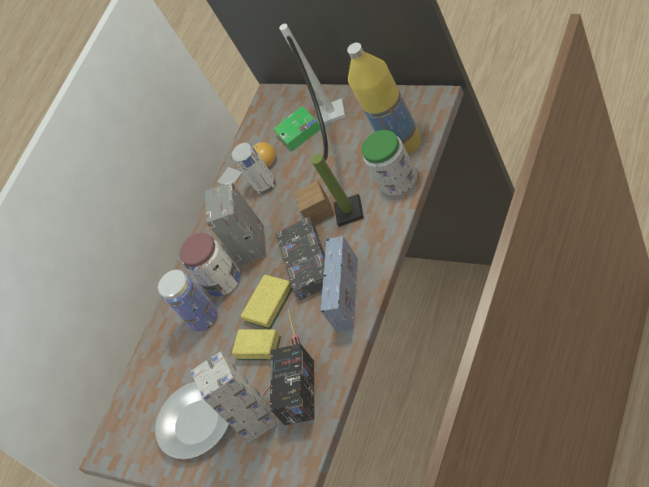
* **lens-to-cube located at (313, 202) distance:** 239 centimetres
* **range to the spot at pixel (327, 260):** 224 centimetres
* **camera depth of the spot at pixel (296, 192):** 242 centimetres
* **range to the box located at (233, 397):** 206 centimetres
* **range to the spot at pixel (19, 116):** 449 centimetres
